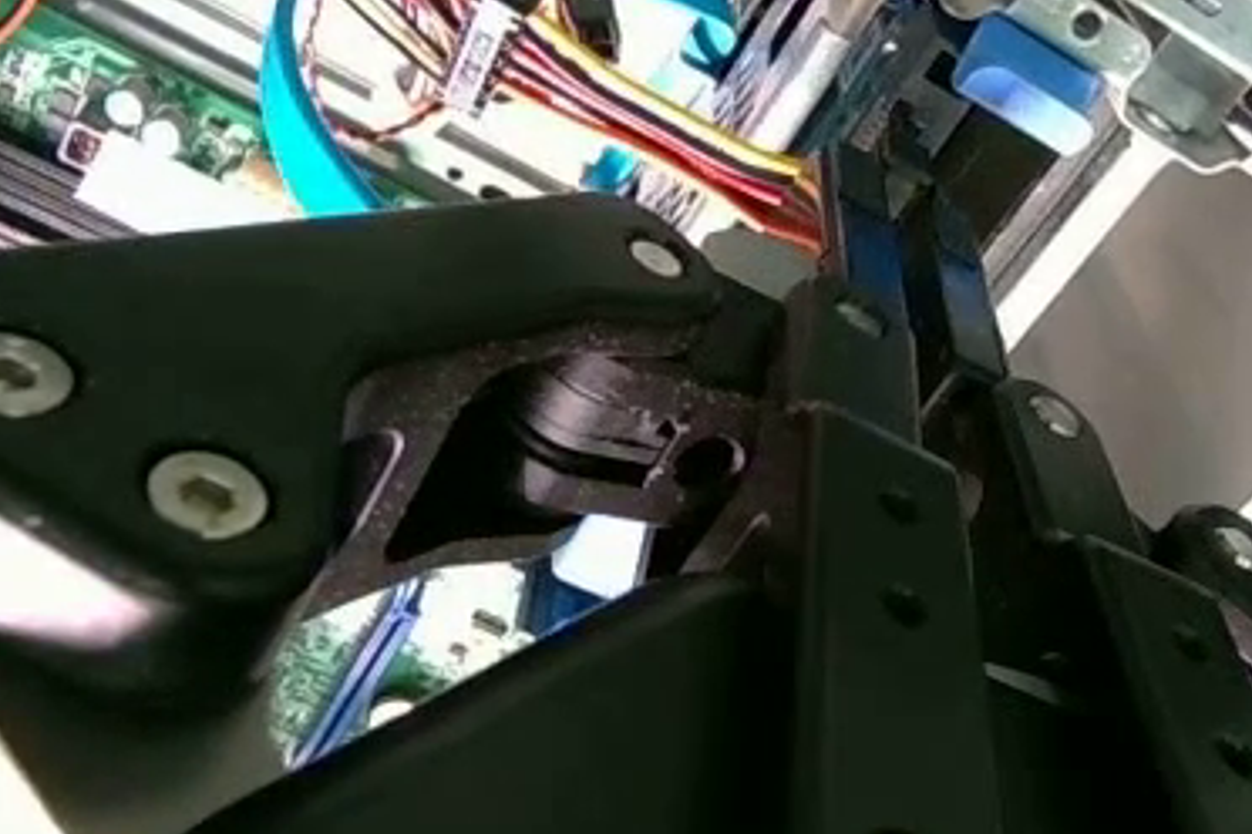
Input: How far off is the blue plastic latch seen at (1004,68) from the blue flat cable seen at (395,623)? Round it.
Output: 0.30 m.
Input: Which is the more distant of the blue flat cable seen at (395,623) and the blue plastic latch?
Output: The blue flat cable.
